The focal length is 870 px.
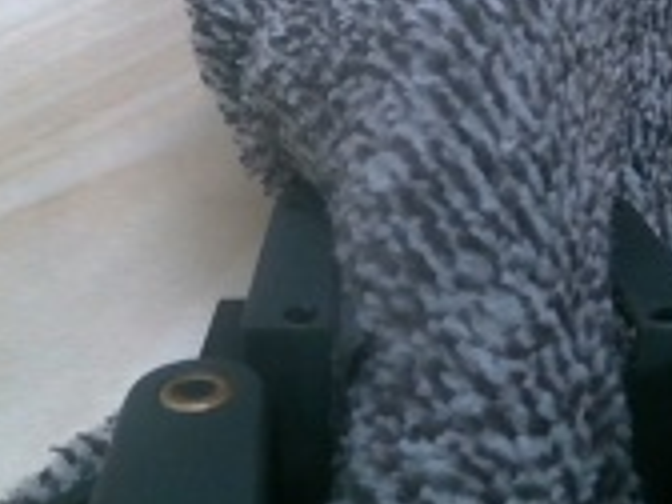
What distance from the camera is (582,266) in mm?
78

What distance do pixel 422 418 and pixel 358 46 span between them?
0.120 ft

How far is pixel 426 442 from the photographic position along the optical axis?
7.4cm

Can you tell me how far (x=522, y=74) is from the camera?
0.266 ft

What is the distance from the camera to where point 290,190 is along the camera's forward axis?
0.10m

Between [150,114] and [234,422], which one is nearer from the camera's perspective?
[234,422]

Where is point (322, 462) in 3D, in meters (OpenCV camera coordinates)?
(-0.001, 0.018, 0.077)

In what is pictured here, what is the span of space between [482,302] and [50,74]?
101mm

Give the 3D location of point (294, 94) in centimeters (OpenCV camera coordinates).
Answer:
(-0.4, -1.7, 9.1)

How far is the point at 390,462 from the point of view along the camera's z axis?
74 mm

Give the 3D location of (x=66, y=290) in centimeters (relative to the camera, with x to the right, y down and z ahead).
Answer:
(-4.0, 0.5, 13.1)

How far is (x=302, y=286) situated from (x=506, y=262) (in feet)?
0.06

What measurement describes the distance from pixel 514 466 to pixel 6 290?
0.09 meters

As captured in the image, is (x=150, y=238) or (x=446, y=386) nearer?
(x=446, y=386)

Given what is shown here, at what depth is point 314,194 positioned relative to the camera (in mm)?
97

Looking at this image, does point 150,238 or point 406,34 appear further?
point 150,238

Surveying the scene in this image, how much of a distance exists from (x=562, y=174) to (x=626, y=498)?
29 mm

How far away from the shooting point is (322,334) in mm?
76

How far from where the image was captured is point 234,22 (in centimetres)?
10.2

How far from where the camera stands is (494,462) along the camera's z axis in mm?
72
